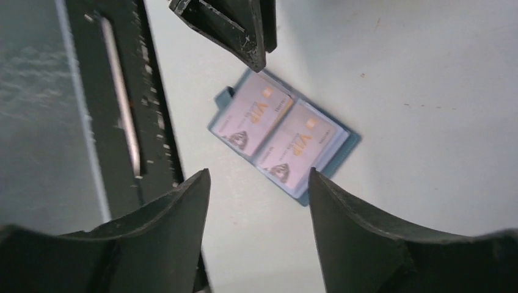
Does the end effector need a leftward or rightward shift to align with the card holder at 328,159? right
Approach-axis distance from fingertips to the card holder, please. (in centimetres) roughly 9.3 cm
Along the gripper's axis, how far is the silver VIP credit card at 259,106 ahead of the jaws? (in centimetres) roughly 15.3 cm
